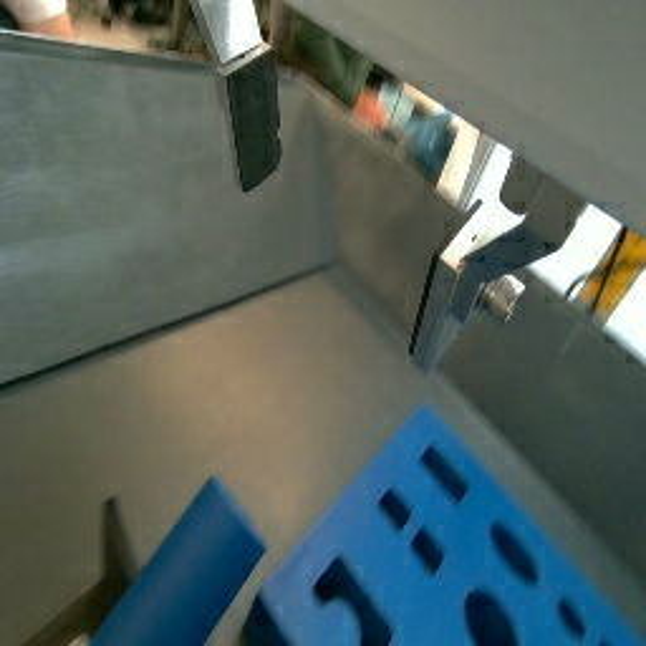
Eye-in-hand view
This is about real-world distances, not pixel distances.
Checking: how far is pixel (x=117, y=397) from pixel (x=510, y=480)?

Roughly 42.5 cm.

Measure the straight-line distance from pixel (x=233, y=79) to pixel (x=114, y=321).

Estimated: 28.9 cm.

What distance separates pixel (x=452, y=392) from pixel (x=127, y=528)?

Looks like 39.6 cm.

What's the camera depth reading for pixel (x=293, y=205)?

Estimated at 55.2 cm.

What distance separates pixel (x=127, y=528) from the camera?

I'd estimate 28.1 cm.

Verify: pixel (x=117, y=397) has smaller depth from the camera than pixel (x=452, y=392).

yes

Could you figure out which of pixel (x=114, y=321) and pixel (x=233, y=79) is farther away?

The farther one is pixel (x=114, y=321).

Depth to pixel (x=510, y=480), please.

Depth: 45.4 cm.

